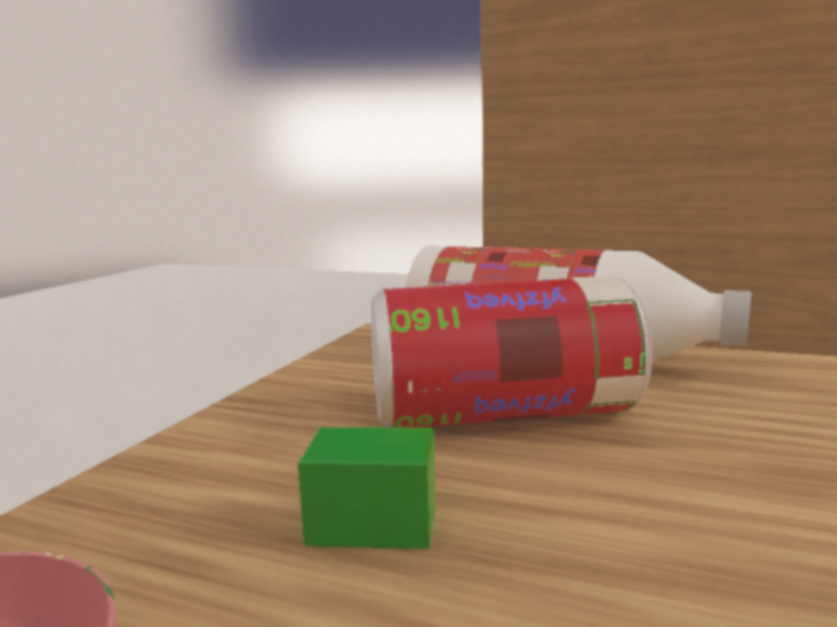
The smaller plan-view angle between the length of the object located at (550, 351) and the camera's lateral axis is 7°.
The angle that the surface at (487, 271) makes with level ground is 46°.
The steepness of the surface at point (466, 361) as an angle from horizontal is 79°.
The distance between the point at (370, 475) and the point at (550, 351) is 0.110 meters.
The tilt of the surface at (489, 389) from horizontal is 77°.
